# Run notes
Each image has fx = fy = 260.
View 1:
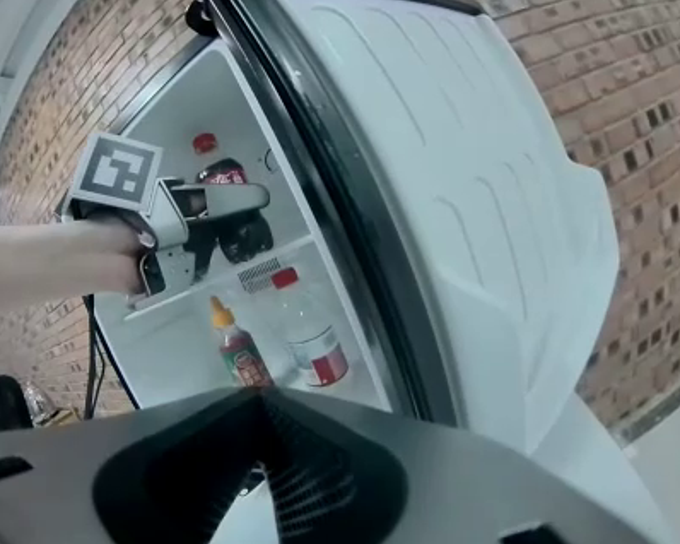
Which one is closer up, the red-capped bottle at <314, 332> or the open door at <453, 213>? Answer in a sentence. Measured from the camera, the closer of the red-capped bottle at <314, 332> and the open door at <453, 213> is the open door.
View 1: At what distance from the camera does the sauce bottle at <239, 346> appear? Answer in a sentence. The sauce bottle at <239, 346> lies at roughly 35 cm from the camera.
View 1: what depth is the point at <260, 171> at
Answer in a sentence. Measured from the camera, the point at <260, 171> is 39 cm away.
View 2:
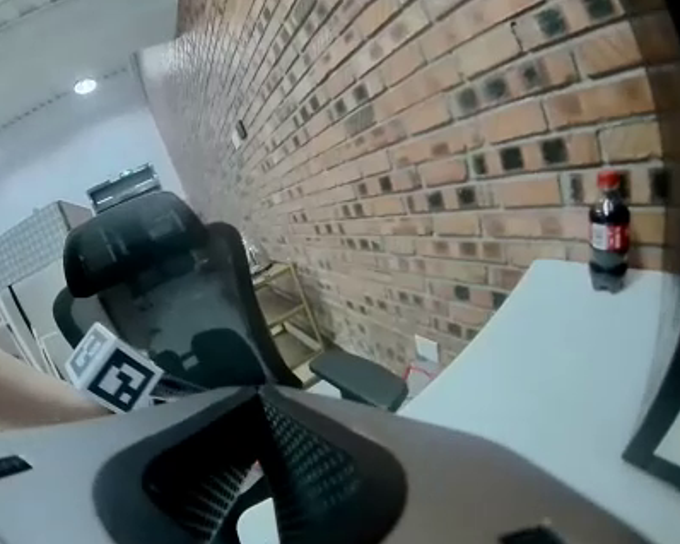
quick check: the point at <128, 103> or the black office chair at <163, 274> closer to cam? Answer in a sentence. In the comparison between the point at <128, 103> and the black office chair at <163, 274>, the closer to the camera is the black office chair at <163, 274>.
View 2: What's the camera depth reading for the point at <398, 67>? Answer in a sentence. Measured from the camera, the point at <398, 67> is 47 cm away.
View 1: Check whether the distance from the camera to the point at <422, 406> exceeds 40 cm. No
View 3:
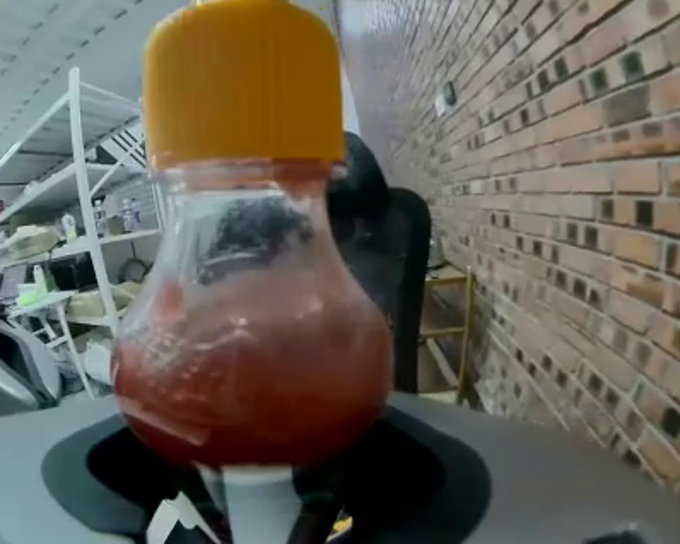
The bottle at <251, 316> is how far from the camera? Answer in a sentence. In this image, the depth of the bottle at <251, 316> is roughly 6 cm.
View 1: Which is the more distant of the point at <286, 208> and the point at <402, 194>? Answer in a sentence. Of the pair the point at <286, 208> and the point at <402, 194>, the one farther out is the point at <286, 208>.
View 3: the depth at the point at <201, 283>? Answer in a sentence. The range from the camera to the point at <201, 283> is 6 cm.
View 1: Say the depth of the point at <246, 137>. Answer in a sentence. From the lens, the point at <246, 137> is about 34 cm away.
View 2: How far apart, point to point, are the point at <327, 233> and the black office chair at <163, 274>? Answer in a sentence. Between the point at <327, 233> and the black office chair at <163, 274>, the distance is 67 cm.
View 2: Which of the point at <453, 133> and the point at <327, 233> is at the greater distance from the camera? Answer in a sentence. Comparing the point at <327, 233> and the point at <453, 133>, the more distant object is the point at <327, 233>.
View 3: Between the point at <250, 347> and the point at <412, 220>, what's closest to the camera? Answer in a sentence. Of the point at <250, 347> and the point at <412, 220>, the lower depth value goes to the point at <250, 347>.
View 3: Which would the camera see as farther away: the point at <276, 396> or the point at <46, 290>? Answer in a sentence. Between the point at <276, 396> and the point at <46, 290>, the more distant from the lens is the point at <46, 290>.
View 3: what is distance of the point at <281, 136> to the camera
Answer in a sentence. Along the camera's viewing axis, the point at <281, 136> is 5 cm out.
